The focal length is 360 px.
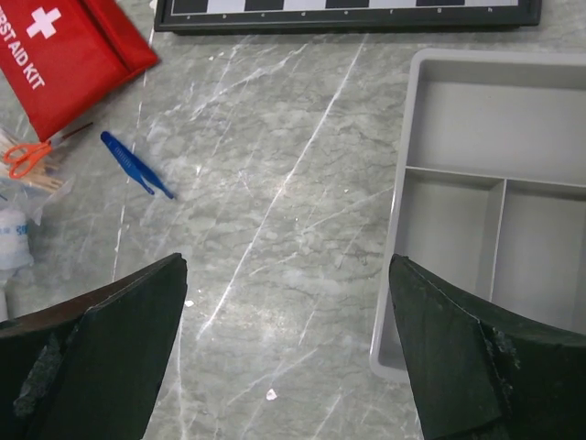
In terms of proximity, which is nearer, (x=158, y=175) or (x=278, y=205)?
(x=278, y=205)

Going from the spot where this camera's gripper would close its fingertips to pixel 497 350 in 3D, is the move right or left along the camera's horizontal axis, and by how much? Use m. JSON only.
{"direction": "right", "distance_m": 0.043}

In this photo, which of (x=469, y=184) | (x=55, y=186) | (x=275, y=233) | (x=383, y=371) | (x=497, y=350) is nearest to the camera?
(x=497, y=350)

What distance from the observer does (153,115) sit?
346mm

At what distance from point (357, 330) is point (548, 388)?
0.243 meters

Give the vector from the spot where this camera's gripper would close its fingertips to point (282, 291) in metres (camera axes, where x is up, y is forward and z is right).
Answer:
(-0.043, 0.156, -0.009)

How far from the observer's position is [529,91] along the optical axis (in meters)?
0.270

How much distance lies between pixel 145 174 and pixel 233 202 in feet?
0.289

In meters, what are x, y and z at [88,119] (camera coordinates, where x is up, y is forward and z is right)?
(0.100, 0.363, -0.215)

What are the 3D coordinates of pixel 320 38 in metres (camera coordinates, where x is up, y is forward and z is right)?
(0.156, 0.313, 0.018)

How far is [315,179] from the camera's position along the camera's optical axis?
1.001 ft

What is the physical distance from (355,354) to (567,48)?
0.933ft

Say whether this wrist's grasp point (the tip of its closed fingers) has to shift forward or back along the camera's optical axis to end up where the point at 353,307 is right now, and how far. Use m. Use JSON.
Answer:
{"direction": "forward", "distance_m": 0.141}

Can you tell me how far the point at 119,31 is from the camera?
13.30 inches

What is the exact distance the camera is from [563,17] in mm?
270

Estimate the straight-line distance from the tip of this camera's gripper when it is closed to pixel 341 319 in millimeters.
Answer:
161

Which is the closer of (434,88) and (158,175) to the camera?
(434,88)

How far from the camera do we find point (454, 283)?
0.274 metres

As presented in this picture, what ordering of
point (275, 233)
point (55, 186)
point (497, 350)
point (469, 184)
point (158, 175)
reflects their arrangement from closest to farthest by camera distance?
1. point (497, 350)
2. point (469, 184)
3. point (275, 233)
4. point (158, 175)
5. point (55, 186)

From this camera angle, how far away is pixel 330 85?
30.8 centimetres

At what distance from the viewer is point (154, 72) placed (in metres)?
0.349

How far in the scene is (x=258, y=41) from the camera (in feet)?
1.070

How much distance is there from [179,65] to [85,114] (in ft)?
0.369

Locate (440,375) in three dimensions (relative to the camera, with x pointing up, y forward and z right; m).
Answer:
(-0.042, 0.095, 0.037)

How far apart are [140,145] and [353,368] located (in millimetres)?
281

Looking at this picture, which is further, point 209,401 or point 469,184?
point 209,401

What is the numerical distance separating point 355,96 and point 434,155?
8.1cm
